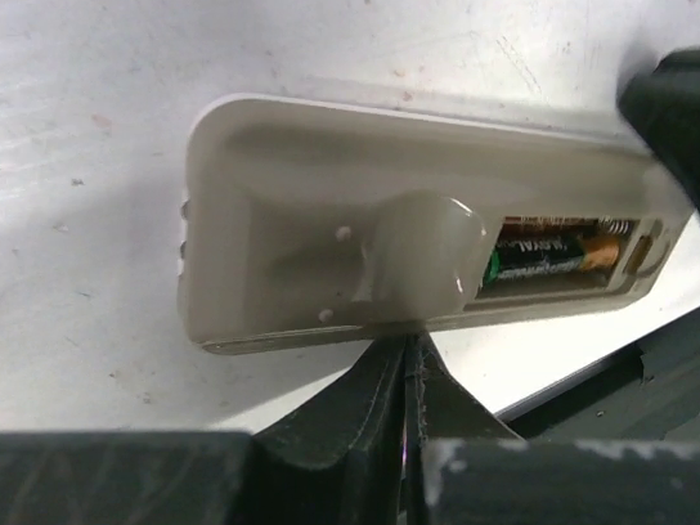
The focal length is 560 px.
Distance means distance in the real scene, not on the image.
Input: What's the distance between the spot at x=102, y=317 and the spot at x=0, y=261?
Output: 2.0 cm
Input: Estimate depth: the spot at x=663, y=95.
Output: 11.4 cm
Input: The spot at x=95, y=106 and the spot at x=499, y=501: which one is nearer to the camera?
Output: the spot at x=499, y=501
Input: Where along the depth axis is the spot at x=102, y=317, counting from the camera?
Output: 11.4 cm
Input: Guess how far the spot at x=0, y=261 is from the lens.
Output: 10.2 cm
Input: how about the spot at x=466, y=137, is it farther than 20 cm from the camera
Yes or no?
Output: no
